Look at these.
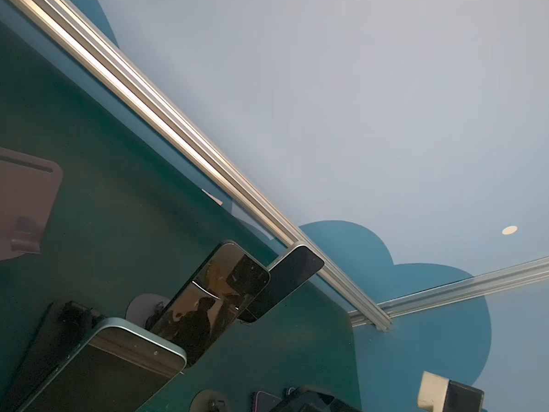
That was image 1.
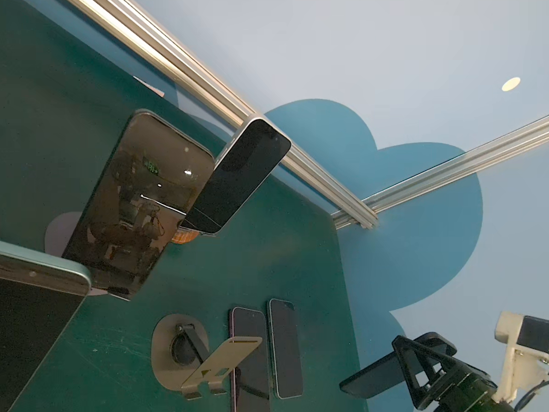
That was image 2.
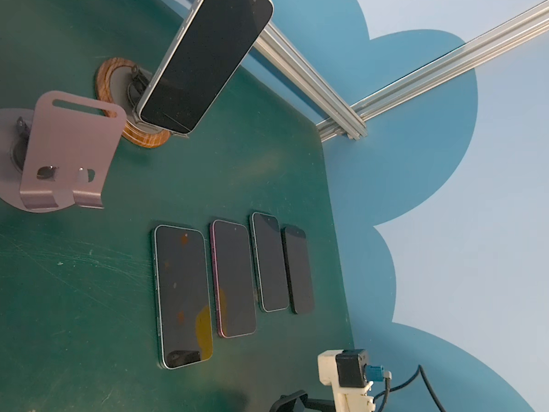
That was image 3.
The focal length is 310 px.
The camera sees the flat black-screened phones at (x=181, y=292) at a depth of 33.3 cm.
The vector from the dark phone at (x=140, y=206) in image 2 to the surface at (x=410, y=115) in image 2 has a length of 52.9 cm.
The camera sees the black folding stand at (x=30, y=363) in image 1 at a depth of 24.0 cm.
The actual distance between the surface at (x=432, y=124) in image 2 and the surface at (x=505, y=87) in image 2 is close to 11.1 cm.
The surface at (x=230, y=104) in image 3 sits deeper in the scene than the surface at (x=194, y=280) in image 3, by 17.4 cm.
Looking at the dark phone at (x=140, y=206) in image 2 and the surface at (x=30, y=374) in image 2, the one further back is the dark phone at (x=140, y=206) in image 2.
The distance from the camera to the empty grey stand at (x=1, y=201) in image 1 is 22.7 cm.
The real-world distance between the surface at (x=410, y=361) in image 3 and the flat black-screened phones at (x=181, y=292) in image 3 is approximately 54.8 cm.
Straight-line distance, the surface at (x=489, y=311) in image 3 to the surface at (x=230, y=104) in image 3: 59.2 cm.
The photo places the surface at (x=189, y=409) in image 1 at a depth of 34.9 cm.
